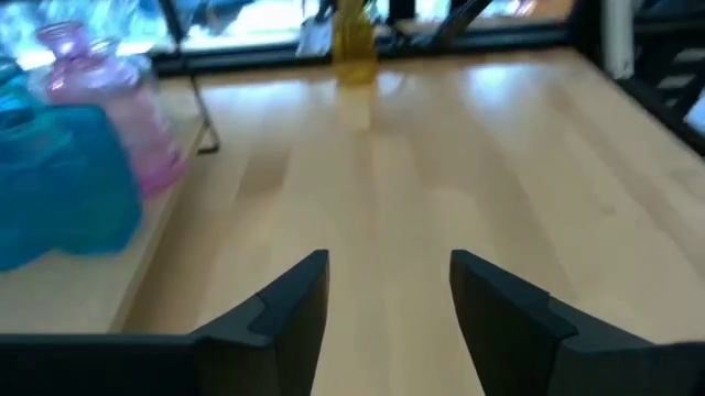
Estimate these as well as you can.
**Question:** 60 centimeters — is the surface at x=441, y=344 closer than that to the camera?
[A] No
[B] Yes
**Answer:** [B]

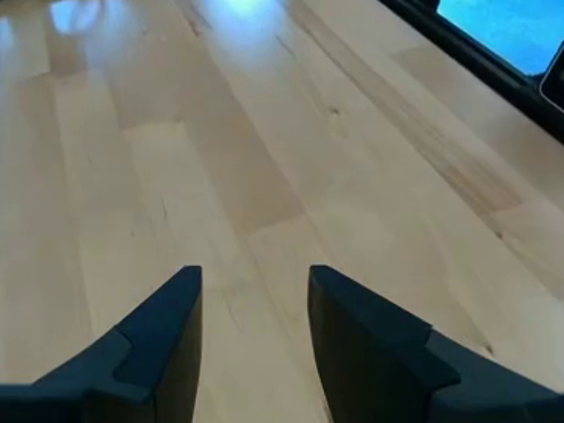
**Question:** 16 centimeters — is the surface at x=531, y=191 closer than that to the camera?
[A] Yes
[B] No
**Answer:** [B]

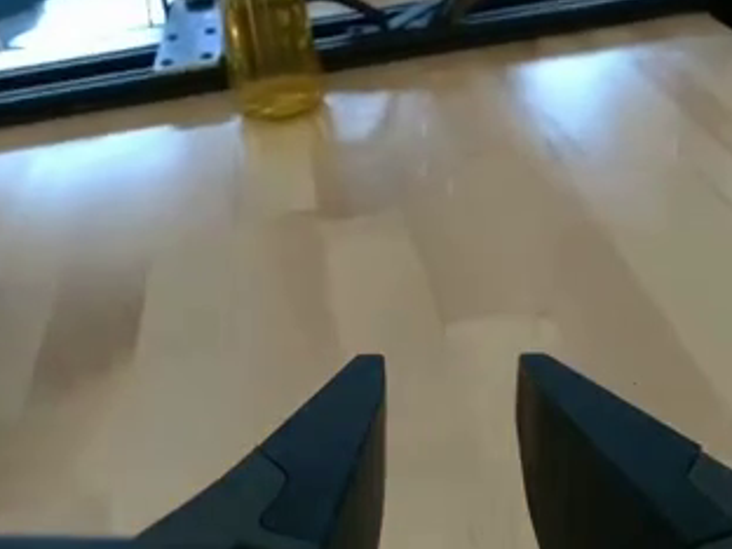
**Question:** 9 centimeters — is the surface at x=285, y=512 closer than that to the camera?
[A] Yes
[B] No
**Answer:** [A]

